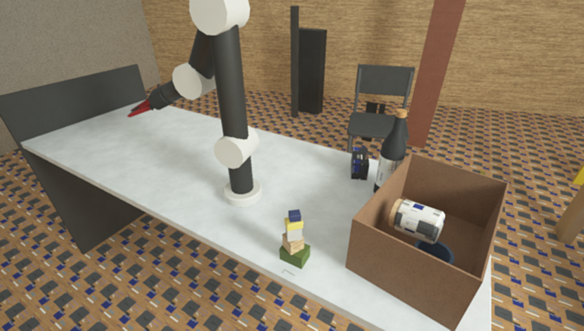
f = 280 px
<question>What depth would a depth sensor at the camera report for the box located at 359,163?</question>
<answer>40.4 inches</answer>
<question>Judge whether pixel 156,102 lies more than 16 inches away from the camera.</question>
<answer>yes</answer>
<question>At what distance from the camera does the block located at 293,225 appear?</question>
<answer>26.6 inches</answer>
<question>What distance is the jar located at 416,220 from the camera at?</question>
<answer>27.9 inches</answer>
